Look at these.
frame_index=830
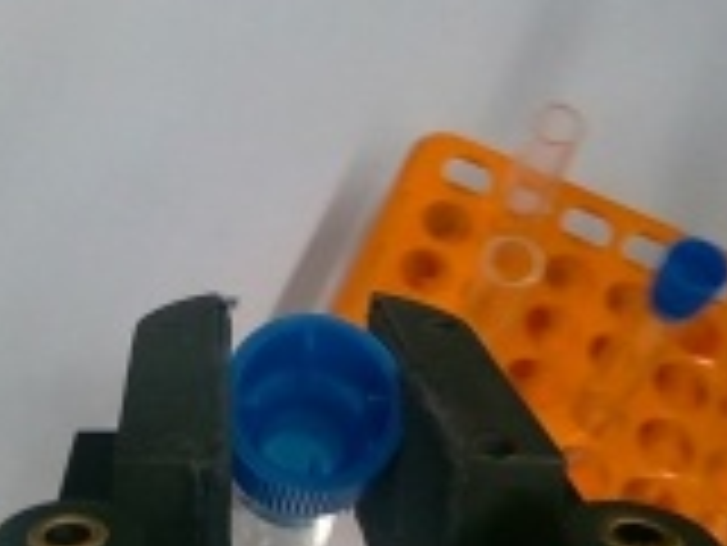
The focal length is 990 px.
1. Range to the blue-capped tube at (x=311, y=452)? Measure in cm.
9.1
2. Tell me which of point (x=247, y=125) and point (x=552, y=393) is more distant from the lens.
point (x=247, y=125)
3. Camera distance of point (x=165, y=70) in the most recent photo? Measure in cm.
42.1
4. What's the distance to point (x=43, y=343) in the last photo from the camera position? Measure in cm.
34.5
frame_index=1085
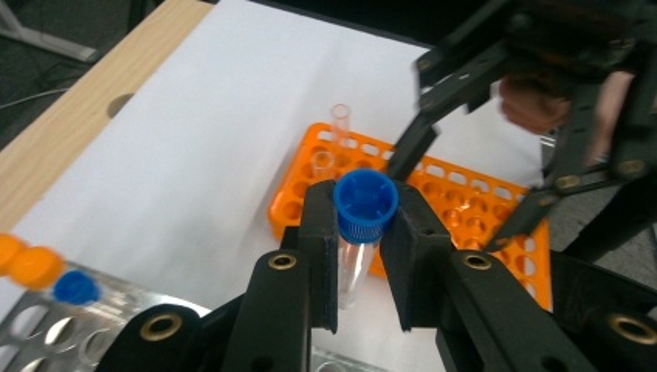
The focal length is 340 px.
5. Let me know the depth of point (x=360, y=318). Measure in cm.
29.6
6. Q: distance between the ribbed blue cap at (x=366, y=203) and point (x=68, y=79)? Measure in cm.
161.5
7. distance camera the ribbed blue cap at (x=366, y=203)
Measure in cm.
9.6
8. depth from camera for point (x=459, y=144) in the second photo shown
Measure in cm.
41.0
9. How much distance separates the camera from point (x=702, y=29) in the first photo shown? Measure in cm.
49.8
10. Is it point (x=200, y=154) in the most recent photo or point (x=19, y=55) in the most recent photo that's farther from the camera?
point (x=19, y=55) in the most recent photo
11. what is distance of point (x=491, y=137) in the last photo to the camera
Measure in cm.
42.1
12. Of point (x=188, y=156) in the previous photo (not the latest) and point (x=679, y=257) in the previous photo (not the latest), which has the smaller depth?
point (x=679, y=257) in the previous photo (not the latest)
